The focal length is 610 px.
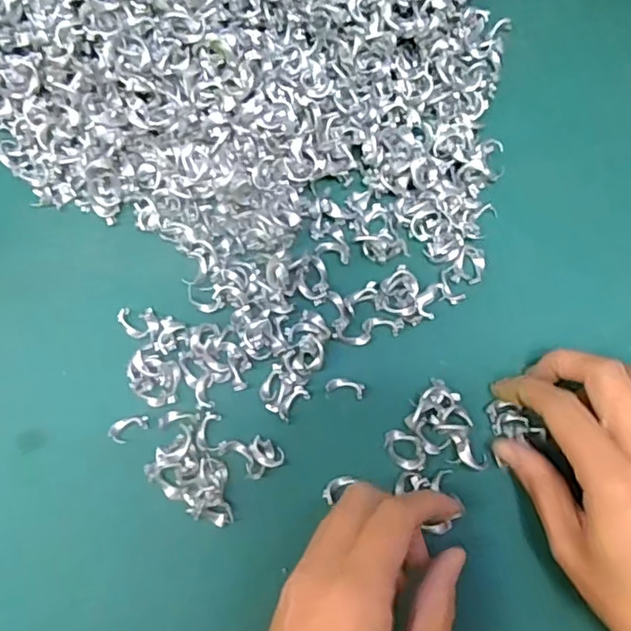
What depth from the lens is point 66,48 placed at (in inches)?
12.22

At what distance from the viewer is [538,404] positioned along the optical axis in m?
0.272

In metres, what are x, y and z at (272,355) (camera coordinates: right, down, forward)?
(-0.022, 0.020, 0.305)

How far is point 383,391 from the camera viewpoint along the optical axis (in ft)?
0.999

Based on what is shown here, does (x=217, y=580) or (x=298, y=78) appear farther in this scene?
(x=298, y=78)

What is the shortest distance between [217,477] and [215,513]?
0.66 inches

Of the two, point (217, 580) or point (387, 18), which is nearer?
point (217, 580)

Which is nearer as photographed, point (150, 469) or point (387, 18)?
point (150, 469)

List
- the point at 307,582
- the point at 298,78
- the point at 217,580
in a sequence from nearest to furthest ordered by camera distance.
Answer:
1. the point at 307,582
2. the point at 217,580
3. the point at 298,78

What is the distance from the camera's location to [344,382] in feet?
0.997

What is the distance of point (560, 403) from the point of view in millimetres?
266

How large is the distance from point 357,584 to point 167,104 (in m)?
0.244

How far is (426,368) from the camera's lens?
0.307 meters

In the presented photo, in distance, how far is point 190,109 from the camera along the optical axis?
311mm

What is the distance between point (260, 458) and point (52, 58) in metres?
0.227

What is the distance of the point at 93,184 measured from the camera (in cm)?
31.5

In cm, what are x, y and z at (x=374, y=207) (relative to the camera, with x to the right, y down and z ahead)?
(3.1, -5.7, 32.3)

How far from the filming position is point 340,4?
324mm

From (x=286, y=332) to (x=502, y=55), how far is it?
20.1 cm

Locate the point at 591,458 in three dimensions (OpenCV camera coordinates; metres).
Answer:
(0.112, 0.058, 0.247)

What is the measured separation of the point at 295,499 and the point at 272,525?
1.6 cm

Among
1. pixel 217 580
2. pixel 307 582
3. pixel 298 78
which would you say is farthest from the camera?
pixel 298 78

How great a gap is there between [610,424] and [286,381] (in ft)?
0.481
